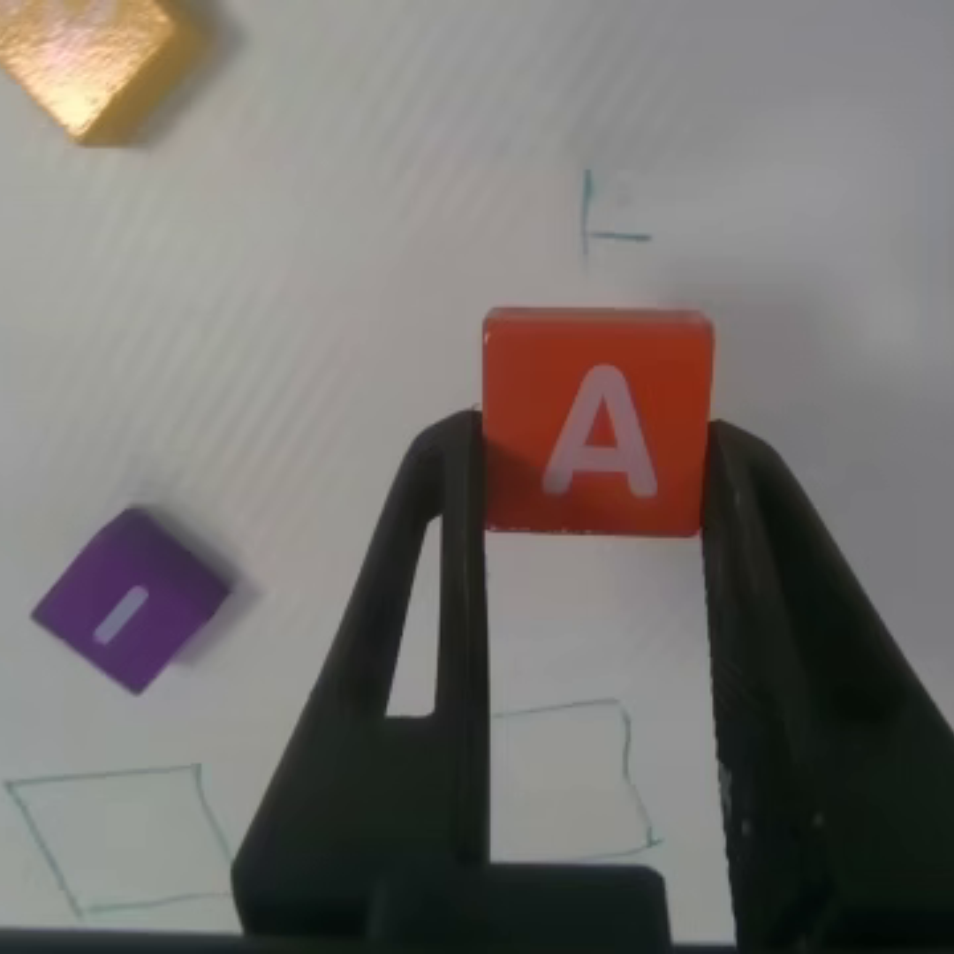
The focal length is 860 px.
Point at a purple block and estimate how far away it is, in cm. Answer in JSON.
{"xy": [139, 594], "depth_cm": 18.3}
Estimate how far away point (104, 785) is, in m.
0.22
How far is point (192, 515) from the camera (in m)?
0.19
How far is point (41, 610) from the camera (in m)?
0.19
